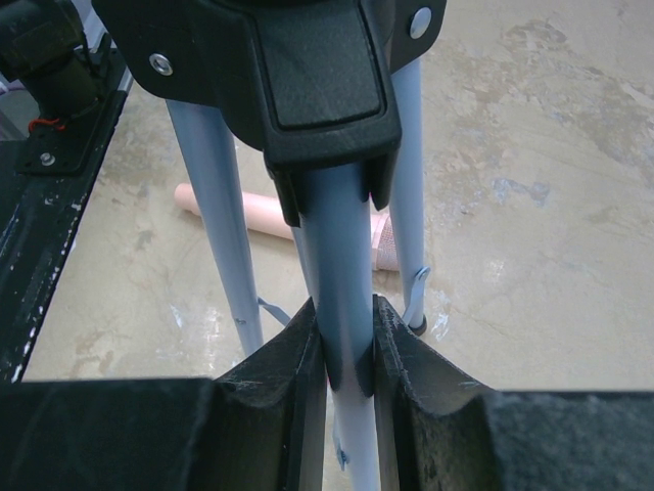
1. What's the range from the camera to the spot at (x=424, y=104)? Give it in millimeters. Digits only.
501
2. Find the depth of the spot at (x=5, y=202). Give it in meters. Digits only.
0.464
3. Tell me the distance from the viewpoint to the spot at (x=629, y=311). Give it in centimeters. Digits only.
35.9
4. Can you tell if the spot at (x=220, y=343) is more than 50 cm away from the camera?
no
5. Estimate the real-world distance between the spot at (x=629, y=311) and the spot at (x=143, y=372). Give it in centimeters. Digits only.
40.9
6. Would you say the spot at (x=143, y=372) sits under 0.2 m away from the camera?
no
